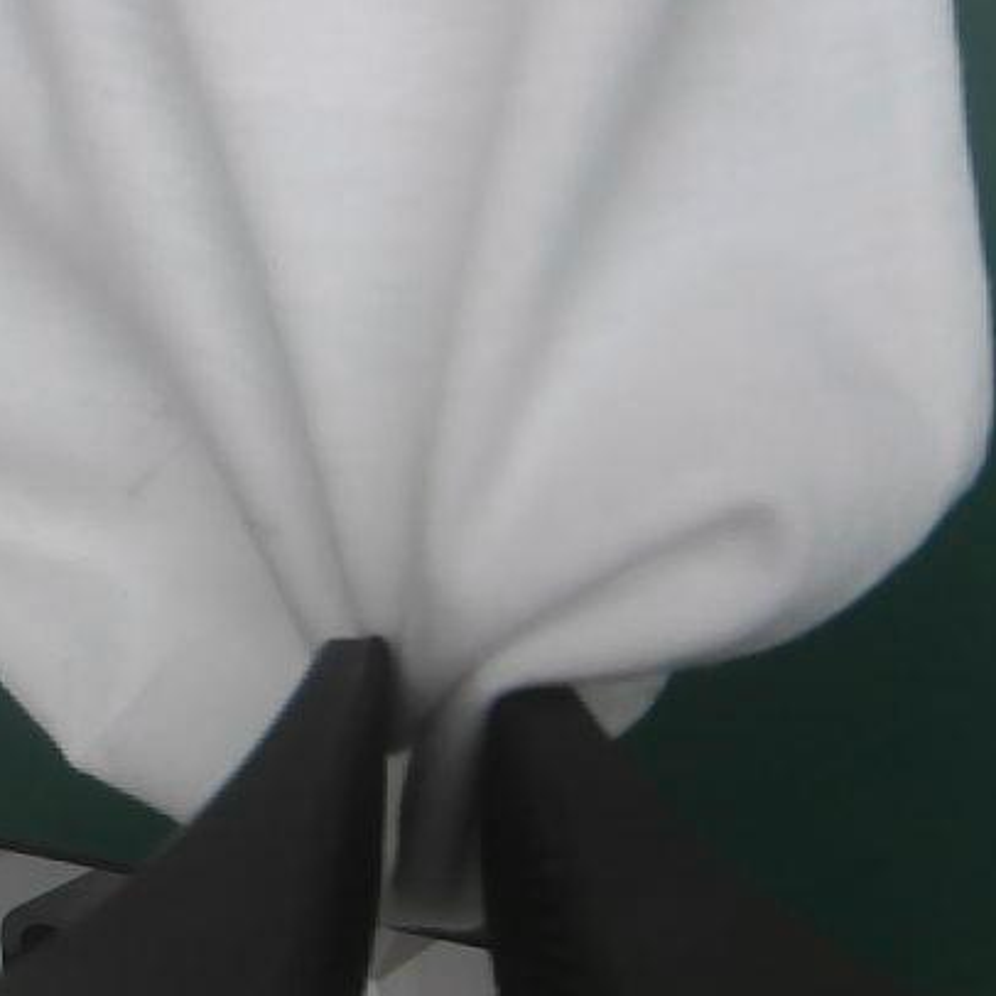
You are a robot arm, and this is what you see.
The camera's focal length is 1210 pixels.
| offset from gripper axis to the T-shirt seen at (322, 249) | 0.012 m to the left and 0.043 m up |
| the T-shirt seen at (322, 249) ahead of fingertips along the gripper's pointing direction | 0.027 m |
